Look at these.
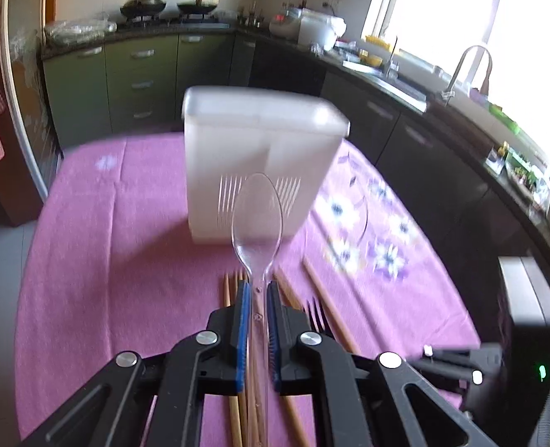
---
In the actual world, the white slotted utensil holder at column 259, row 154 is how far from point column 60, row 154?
Close to 1861 mm.
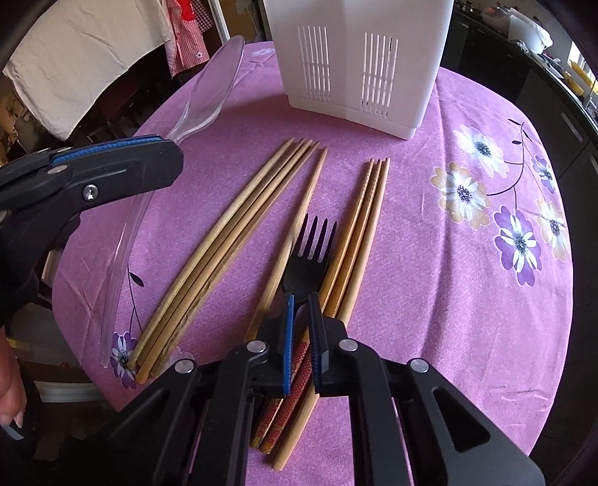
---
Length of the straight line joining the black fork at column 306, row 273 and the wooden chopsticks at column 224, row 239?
Around 64 mm, point to point.
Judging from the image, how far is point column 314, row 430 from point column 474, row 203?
The distance is about 208 mm.
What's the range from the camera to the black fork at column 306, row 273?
Around 145 mm.
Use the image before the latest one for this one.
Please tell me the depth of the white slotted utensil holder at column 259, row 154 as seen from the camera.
About 212 mm from the camera.
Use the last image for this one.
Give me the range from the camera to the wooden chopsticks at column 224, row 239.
It's about 161 mm away.
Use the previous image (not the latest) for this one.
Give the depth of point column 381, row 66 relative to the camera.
Approximately 1164 mm.
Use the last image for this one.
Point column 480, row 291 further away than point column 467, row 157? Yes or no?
No
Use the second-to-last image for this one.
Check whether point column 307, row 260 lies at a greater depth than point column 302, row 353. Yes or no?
Yes
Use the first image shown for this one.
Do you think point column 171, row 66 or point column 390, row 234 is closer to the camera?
The closer one is point column 390, row 234.
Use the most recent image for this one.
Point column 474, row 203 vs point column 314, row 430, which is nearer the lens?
Point column 314, row 430, by the look of it.
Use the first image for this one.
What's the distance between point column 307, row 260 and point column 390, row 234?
That's roughly 163 mm.
